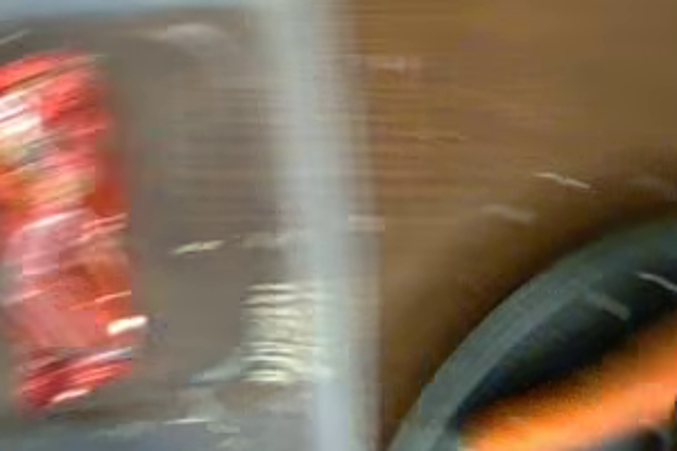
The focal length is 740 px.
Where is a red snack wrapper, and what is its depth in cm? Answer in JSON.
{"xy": [28, 116], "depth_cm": 28.5}
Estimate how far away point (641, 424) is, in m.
0.316
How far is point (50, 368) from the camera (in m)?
0.290
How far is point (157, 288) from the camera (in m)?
0.301
